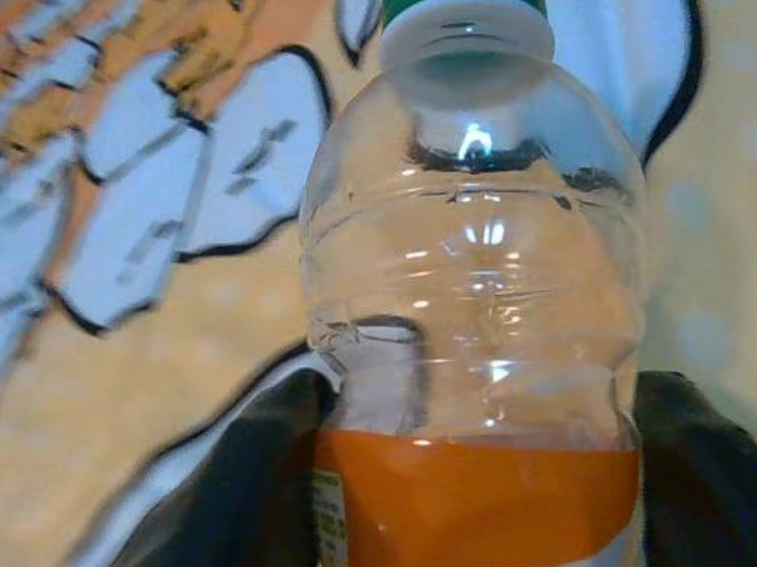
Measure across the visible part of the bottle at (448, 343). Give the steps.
Physical size ≈ 5.2 cm
Opposite edges: (308, 343), (639, 343)
Apparent size = 639 - 308 = 331 px
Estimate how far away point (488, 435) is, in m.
0.072
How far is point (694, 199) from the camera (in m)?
0.146
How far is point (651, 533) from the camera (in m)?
0.081
